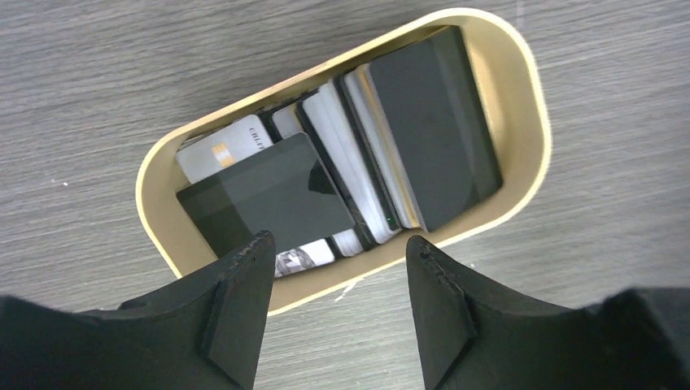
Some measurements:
The depth of the black card at (272,194) is 17.6 cm.
Centering the tool tip on the tan tray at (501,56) calls for a sideways translation of 7.5 cm right.
For the fingertips to be even with the tan tray, the arm must advance 7.0 cm.
